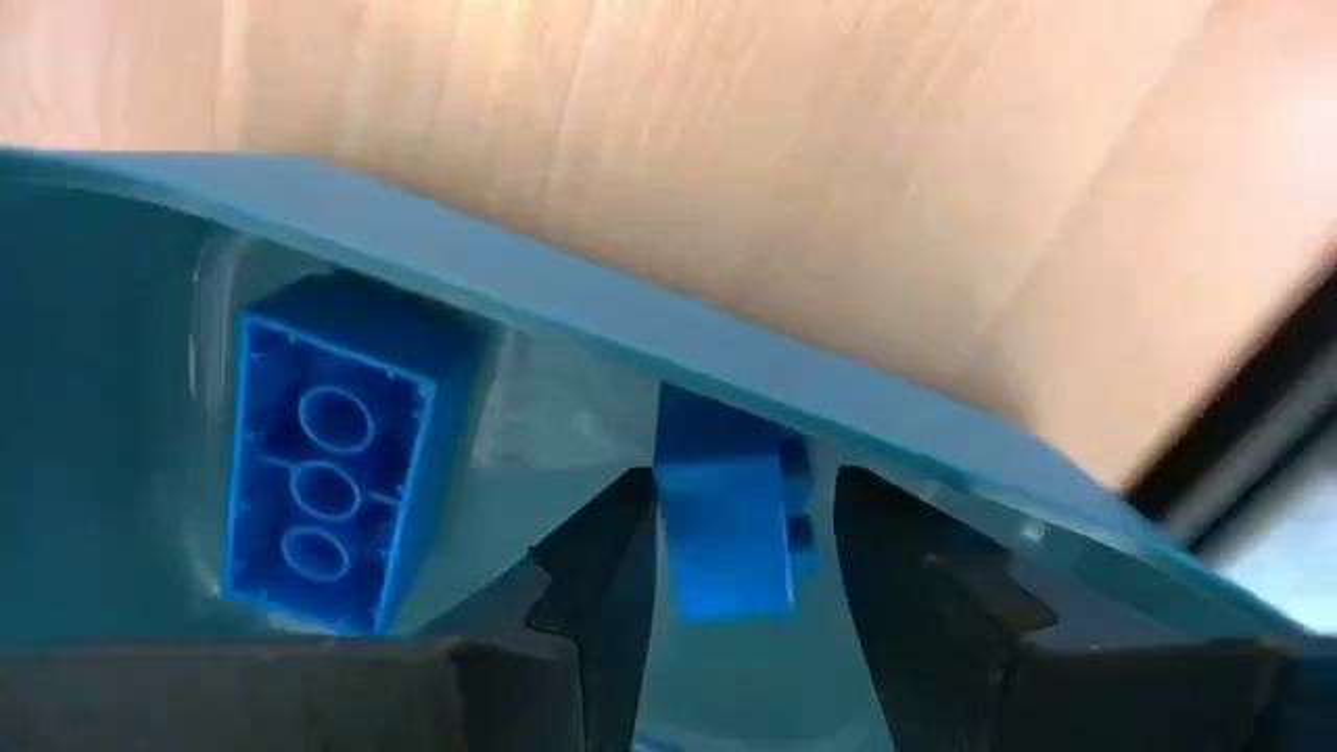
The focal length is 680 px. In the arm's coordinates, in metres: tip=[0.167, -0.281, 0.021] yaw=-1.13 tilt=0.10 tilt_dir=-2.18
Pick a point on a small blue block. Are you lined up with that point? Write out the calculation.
Small blue block: at (719, 512)
Where the gripper would land: (736, 500)
Error right in the image ≈ -0.003 m
Error up in the image ≈ 0.005 m
Image right, in the arm's axes = (cos(yaw), sin(yaw)) = (cos(-1.13), sin(-1.13)) = (0.427, -0.904)
Image up, in the arm's axes = (-sin(yaw), cos(yaw)) = (0.904, 0.427)
Move = error right · image right + error up · image up = -0.003 · (0.427, -0.904) + 0.005 · (0.904, 0.427) = (0.003, 0.005) m
Goal = tip + move = (0.167, -0.281) + (0.003, 0.005) = (0.170, -0.276) m
Length of the move = √(0.003² + 0.005²) = 0.006 m
Lined up (within 0.02 m)? 0.006 < 0.02, so yes
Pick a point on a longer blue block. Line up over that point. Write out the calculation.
Longer blue block: at (324, 471)
Where the gripper would land: (736, 500)
Error right in the image ≈ -0.072 m
Error up in the image ≈ -0.002 m
Image right, in the arm's axes = (cos(yaw), sin(yaw)) = (cos(-1.13), sin(-1.13)) = (0.427, -0.904)
Image up, in the arm's axes = (-sin(yaw), cos(yaw)) = (0.904, 0.427)
Move = error right · image right + error up · image up = -0.072 · (0.427, -0.904) + (-0.002) · (0.904, 0.427) = (-0.033, 0.064) m
Goal = tip + move = (0.167, -0.281) + (-0.033, 0.064) = (0.134, -0.217) m
Length of the move = √((-0.033)² + 0.064²) = 0.072 m
Already lined up (within 0.02 m)? 0.072 ≥ 0.02, so no
